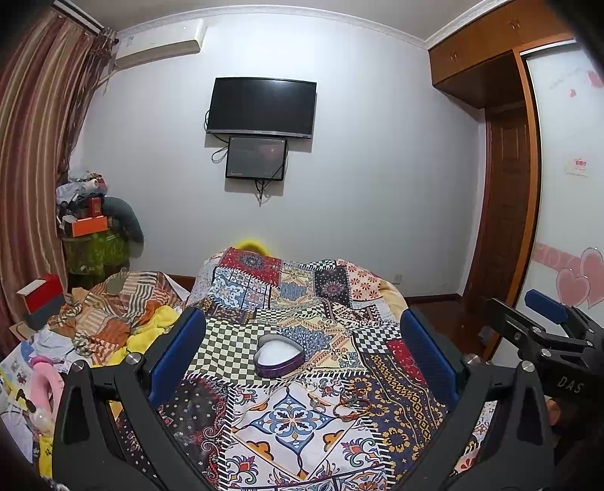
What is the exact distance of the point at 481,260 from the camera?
1.715 metres

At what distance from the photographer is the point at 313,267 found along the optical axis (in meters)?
1.026

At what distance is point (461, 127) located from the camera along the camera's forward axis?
1.615 meters

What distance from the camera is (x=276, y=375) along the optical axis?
0.378 m

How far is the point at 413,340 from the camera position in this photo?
9.4 centimetres

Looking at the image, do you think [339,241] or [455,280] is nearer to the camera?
[339,241]

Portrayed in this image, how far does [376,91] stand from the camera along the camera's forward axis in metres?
1.474

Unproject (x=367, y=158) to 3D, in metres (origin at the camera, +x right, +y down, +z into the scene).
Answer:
(0.481, -0.629, 1.604)

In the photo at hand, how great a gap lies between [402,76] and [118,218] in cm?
248.0

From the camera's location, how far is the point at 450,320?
1.684 m

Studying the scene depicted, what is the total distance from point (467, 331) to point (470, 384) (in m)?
2.076

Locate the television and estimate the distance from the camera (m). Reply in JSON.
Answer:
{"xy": [262, 107], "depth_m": 1.364}

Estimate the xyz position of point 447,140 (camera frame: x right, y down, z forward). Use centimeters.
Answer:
(129.4, -92.1, 163.4)

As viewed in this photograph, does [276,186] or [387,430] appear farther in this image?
[276,186]

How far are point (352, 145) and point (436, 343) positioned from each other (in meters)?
1.697

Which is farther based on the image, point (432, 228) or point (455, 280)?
point (455, 280)

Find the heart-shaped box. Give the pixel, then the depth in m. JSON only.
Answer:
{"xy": [279, 358], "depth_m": 0.409}

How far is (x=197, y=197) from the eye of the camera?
152.3 cm

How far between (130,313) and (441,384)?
1.110 metres

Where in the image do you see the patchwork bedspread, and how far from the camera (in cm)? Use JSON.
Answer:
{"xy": [286, 426], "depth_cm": 23.8}
